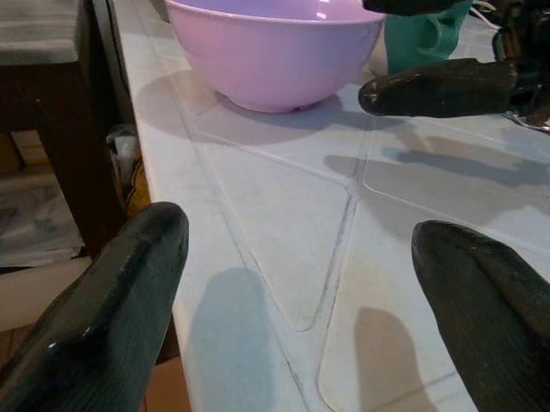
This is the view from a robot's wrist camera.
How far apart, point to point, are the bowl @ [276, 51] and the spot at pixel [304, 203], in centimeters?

roughly 8.6 centimeters

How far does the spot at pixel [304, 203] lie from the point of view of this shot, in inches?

roughly 6.6 inches

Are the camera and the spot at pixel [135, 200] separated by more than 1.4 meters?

no

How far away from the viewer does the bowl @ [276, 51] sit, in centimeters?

roughly 18.7 centimeters

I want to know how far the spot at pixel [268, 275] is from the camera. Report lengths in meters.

roughly 0.132 meters

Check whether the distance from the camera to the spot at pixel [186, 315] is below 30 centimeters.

yes

